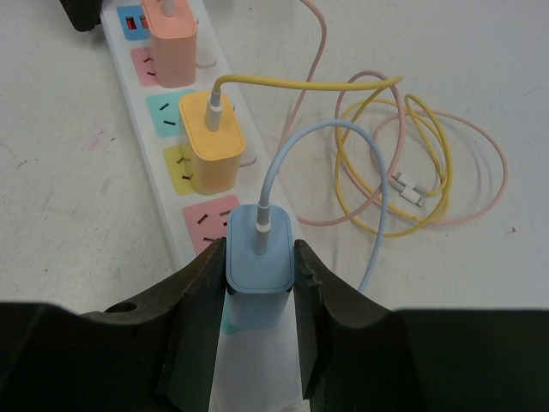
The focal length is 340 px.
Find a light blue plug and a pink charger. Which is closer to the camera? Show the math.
Light blue plug: pixel (260, 279), depth: about 13.4 cm
Pink charger: pixel (170, 17), depth: about 19.5 cm
Comparison: 13.4 < 19.5
Closer: light blue plug
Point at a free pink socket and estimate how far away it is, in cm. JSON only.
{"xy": [141, 56], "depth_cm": 23.2}
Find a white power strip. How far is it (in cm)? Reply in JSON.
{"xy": [256, 379], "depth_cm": 19.4}
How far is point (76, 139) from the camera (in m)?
0.230
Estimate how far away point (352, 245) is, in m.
0.245
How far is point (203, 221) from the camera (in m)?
0.201
